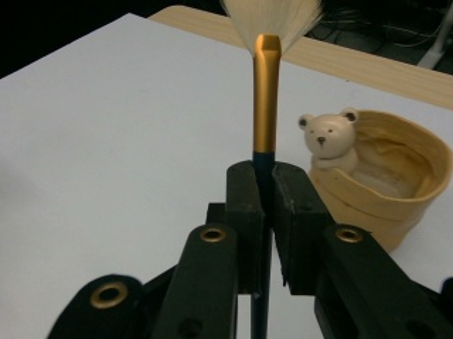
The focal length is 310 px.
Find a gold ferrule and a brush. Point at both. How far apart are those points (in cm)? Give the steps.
Gold ferrule: at (268, 45), depth ≈ 8.2 cm
Brush: at (272, 21), depth ≈ 8.2 cm
Difference in the image plane ≈ 0.7 cm
Depth difference = 8.2 - 8.2 = 0.0 cm
Total distance = √(difference in the image plane² + depth difference²) = √(0.7² + 0.0²) = 0.7 cm
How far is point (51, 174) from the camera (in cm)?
30.0
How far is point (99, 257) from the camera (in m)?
0.238
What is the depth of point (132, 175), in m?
0.290
